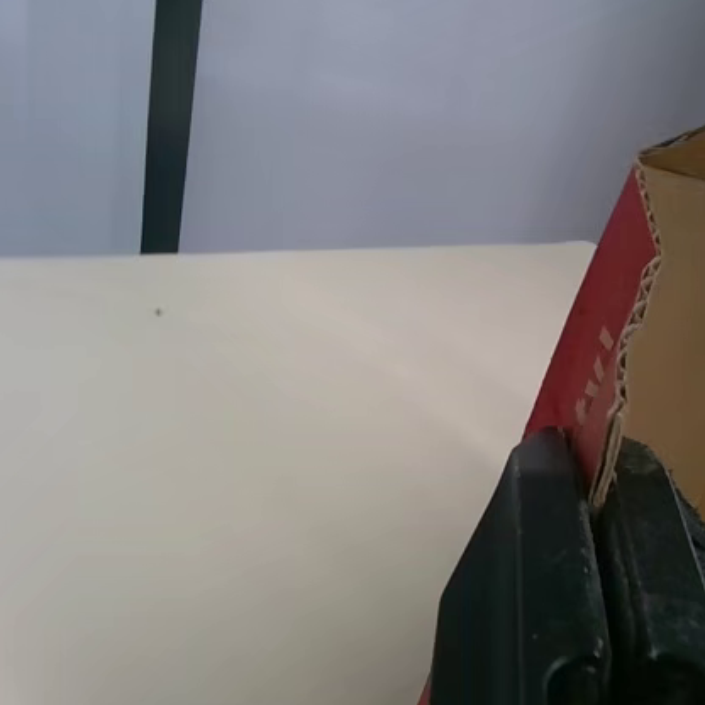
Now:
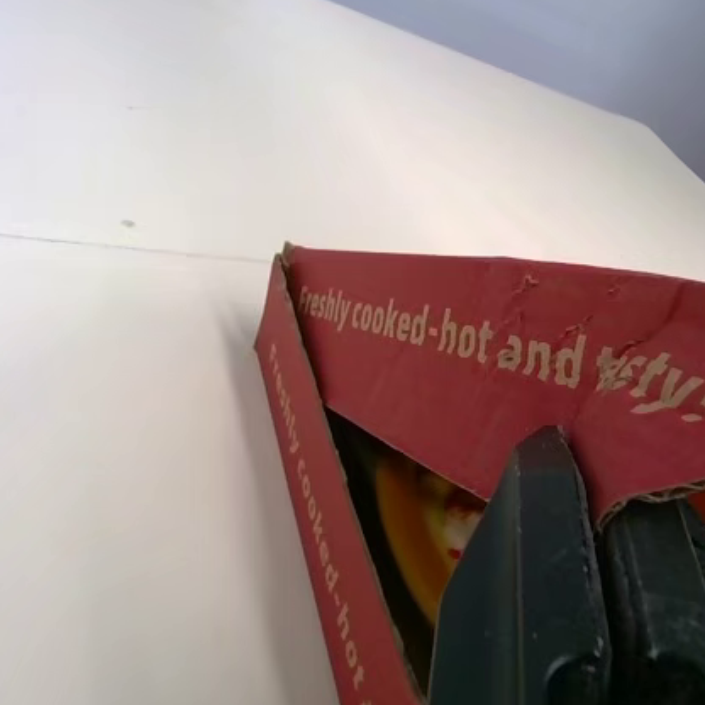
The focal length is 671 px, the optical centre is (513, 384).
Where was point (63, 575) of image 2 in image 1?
out of view
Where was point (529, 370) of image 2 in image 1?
moved
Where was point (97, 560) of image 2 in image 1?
out of view
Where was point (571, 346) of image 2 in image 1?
moved
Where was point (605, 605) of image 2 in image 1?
on the gripper
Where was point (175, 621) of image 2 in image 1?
out of view
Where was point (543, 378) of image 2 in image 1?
moved
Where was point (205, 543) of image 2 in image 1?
out of view
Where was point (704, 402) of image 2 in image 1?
moved
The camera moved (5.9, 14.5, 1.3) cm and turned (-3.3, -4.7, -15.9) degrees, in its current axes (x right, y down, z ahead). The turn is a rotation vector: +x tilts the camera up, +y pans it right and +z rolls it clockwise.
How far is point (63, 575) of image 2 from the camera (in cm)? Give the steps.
Same point in image 1: out of view, so can't triangulate
Depth by eye ≈ 15.8 cm
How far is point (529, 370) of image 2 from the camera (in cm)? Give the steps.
Same point in image 1: it moved, so can't triangulate
Depth by eye ≈ 10.7 cm
